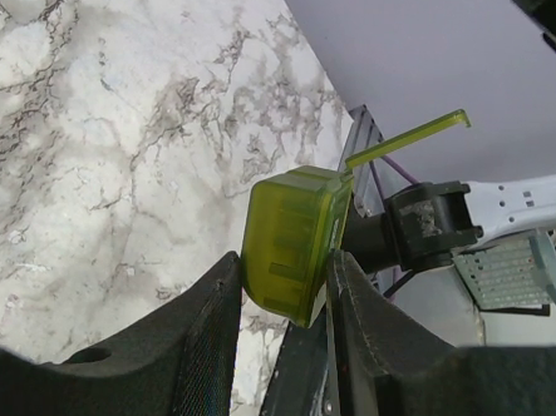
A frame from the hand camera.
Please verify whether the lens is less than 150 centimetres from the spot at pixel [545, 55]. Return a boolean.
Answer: true
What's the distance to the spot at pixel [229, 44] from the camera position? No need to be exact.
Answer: 50 centimetres
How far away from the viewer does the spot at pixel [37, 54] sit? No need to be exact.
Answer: 31 centimetres
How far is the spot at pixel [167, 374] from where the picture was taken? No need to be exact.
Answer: 6 centimetres
